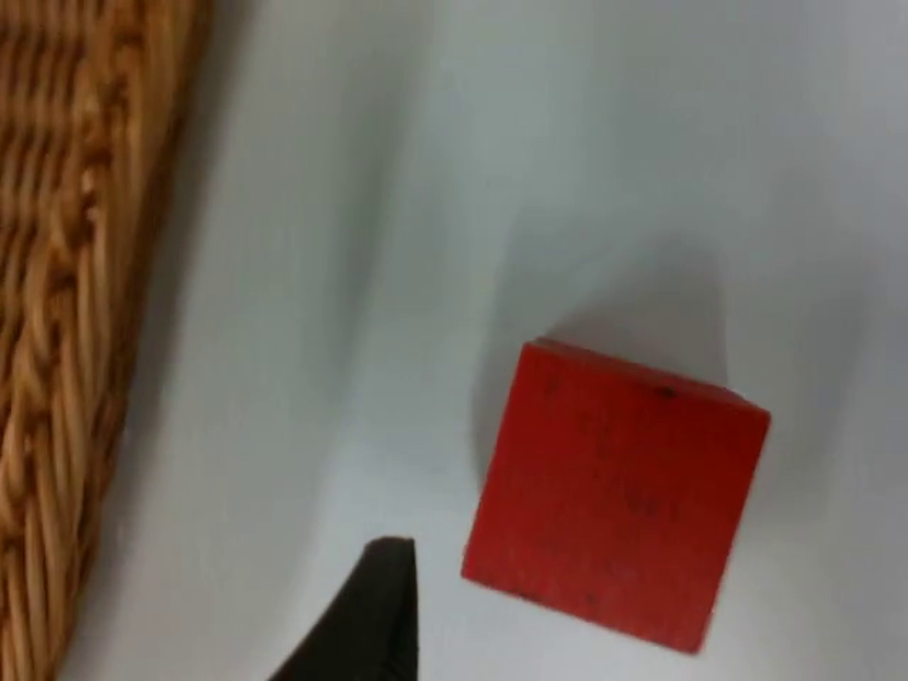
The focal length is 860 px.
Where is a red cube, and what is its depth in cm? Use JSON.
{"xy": [626, 461], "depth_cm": 16.7}
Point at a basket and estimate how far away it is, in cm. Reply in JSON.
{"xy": [95, 71], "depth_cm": 16.6}
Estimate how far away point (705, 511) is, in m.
0.165
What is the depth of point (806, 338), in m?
0.207
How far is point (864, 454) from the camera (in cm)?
20.6
